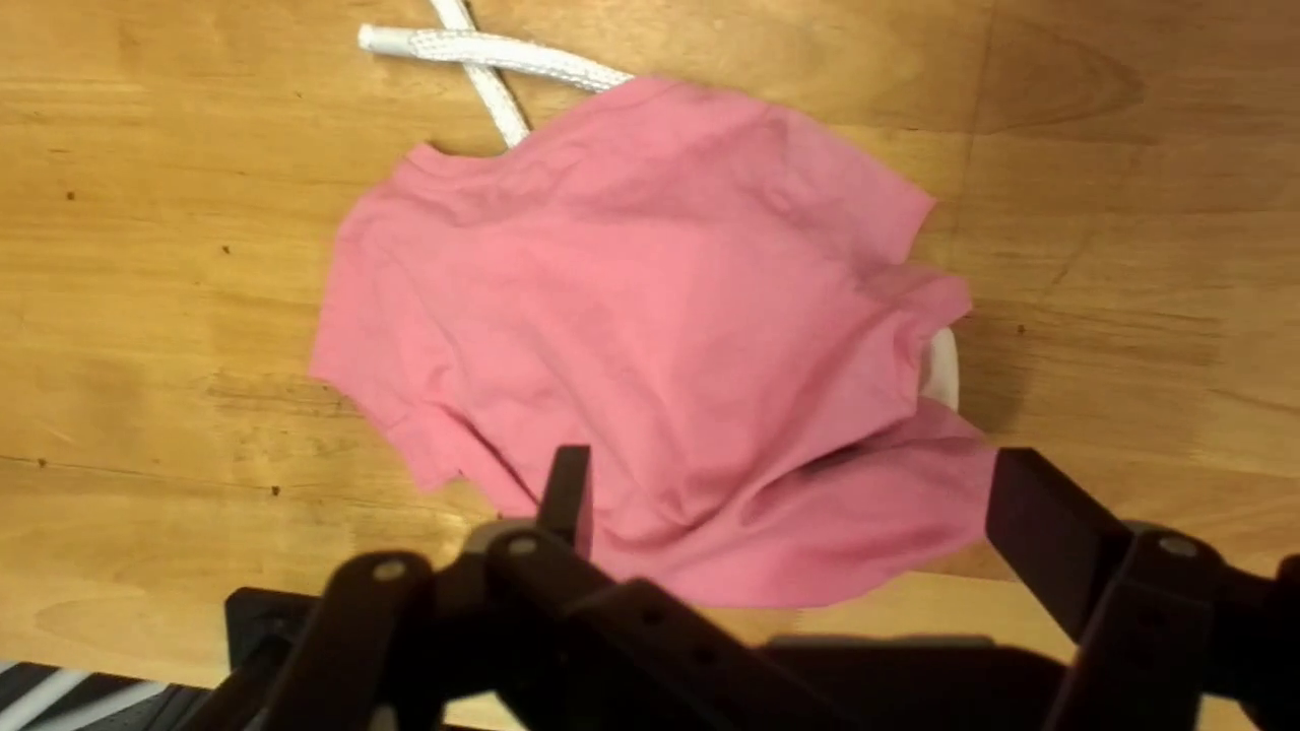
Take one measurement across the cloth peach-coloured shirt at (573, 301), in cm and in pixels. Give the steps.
Physical size ≈ 32.3 cm
Edge pixels: (340, 229), (970, 426)
Size in the image = sqrt((970 - 340)^2 + (426 - 229)^2) = 660 px
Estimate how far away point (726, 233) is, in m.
0.309
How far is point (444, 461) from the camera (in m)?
0.386
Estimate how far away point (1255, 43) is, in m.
0.327
